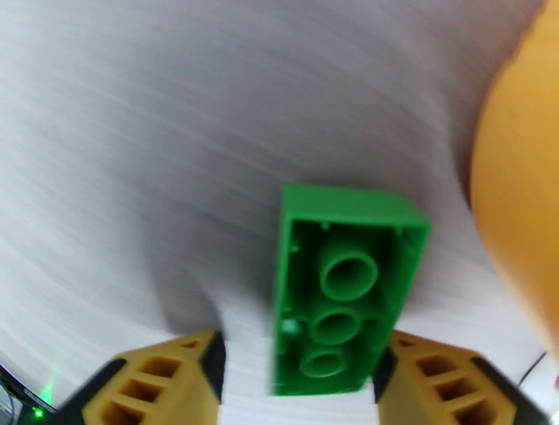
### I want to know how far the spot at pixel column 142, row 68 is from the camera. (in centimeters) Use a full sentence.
The range from the camera to the spot at pixel column 142, row 68 is 6.2 centimetres.

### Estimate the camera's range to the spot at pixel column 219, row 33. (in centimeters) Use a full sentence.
Judging by eye, the spot at pixel column 219, row 33 is 6.1 centimetres from the camera.

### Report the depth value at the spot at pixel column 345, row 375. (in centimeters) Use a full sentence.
The depth of the spot at pixel column 345, row 375 is 8.3 centimetres.

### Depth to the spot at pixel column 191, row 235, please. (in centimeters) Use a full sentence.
The spot at pixel column 191, row 235 has a depth from the camera of 8.0 centimetres.

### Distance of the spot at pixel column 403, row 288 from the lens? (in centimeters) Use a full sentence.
The distance from the camera to the spot at pixel column 403, row 288 is 6.4 centimetres.

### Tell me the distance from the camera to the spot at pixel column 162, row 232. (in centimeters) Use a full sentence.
Relative to the camera, the spot at pixel column 162, row 232 sits at a depth of 7.9 centimetres.

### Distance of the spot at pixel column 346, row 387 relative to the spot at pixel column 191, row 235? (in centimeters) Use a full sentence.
The direct distance between the spot at pixel column 191, row 235 and the spot at pixel column 346, row 387 works out to 7.0 centimetres.

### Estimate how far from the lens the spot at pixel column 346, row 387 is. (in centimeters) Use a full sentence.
Looking through the camera, the spot at pixel column 346, row 387 is about 8.2 centimetres away.

